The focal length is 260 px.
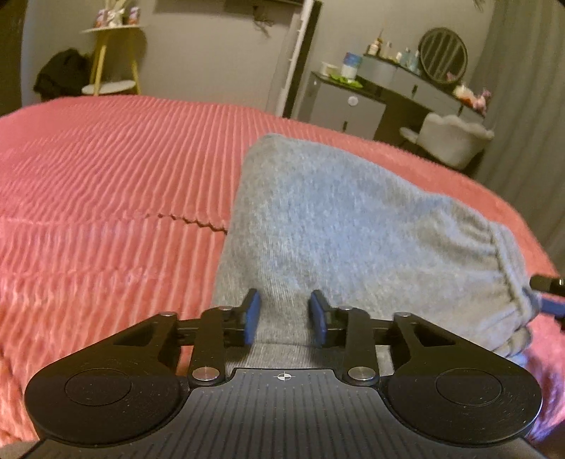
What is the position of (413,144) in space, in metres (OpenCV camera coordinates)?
(0.880, -0.601, 1.540)

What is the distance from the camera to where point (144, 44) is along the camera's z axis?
54.95 inches

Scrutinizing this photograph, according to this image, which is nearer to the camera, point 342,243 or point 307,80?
point 342,243

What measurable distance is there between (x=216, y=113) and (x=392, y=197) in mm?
414

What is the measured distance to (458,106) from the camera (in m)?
1.365

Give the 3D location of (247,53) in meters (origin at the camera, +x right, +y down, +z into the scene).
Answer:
(-0.252, -1.318, 1.580)

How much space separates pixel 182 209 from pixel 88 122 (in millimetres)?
347

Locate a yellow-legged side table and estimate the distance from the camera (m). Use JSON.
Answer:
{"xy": [113, 60], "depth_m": 1.386}

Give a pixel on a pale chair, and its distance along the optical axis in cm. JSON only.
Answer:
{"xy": [448, 138], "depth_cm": 126.8}

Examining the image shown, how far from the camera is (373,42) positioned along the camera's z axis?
4.668 ft

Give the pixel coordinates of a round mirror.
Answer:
(443, 55)

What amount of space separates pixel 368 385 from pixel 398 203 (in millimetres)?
232

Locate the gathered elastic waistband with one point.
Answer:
[501, 261]

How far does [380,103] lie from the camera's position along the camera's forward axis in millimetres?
1382

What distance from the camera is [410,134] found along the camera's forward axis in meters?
1.486

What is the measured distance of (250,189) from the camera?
225mm

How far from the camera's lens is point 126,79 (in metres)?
1.512

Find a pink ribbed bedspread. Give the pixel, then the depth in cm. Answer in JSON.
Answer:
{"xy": [106, 184], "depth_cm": 25.8}

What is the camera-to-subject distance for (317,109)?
55.96 inches

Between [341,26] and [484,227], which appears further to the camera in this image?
[341,26]

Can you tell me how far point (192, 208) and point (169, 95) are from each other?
1962 millimetres

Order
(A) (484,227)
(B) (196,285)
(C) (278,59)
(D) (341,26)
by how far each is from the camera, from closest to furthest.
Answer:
(B) (196,285), (A) (484,227), (D) (341,26), (C) (278,59)
